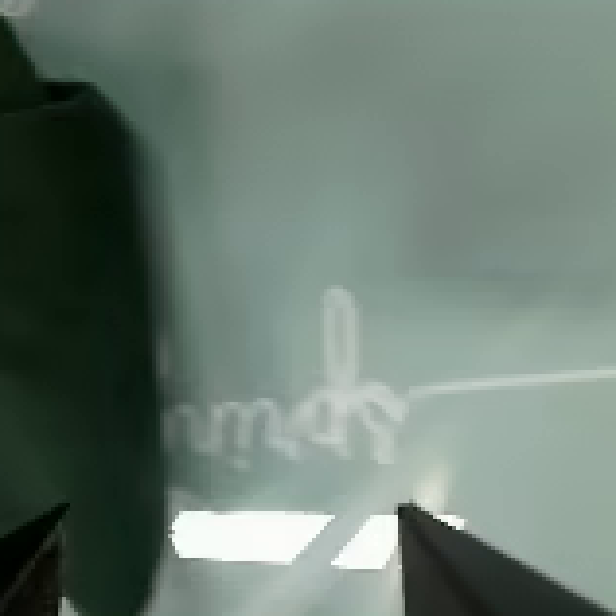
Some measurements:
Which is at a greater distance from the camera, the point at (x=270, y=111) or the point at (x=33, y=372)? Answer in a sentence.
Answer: My answer is the point at (x=33, y=372).
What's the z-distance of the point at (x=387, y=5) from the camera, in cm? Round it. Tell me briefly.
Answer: About 19 cm.
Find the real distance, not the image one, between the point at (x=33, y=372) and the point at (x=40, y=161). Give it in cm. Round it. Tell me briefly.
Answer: roughly 6 cm
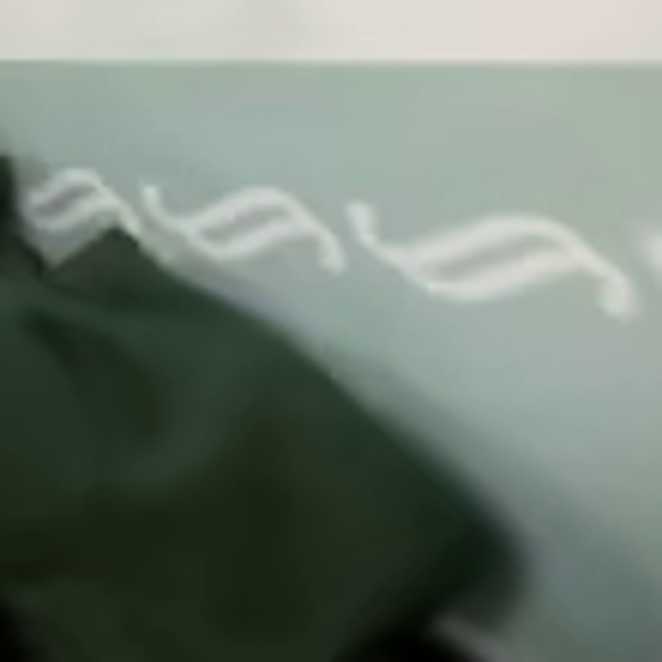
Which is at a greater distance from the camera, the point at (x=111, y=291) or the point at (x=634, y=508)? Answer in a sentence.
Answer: My answer is the point at (x=111, y=291).
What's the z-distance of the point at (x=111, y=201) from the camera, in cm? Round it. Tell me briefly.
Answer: About 19 cm.
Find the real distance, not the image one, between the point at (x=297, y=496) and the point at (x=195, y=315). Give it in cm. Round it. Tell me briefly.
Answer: roughly 3 cm
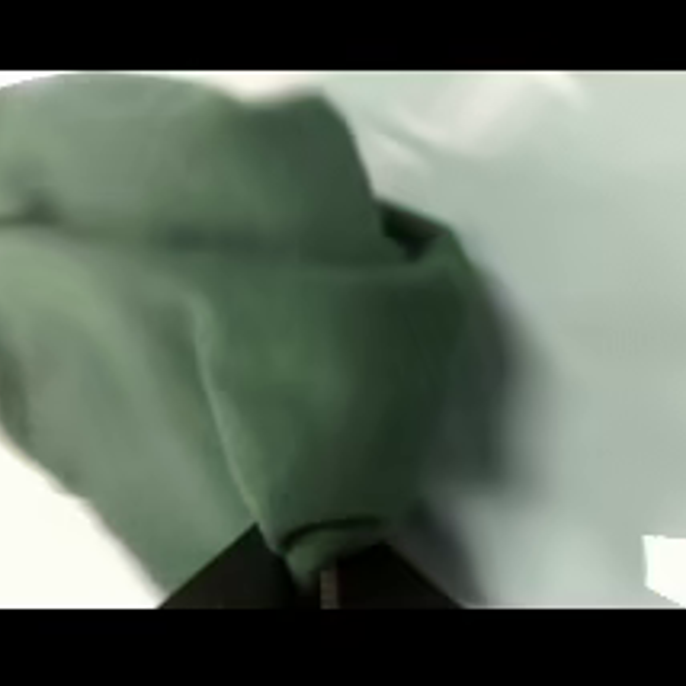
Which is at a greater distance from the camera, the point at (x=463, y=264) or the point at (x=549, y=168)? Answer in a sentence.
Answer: My answer is the point at (x=463, y=264).
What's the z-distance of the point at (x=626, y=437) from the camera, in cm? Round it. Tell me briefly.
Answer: About 15 cm.
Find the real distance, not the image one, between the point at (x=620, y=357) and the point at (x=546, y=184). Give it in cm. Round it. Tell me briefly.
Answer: roughly 4 cm
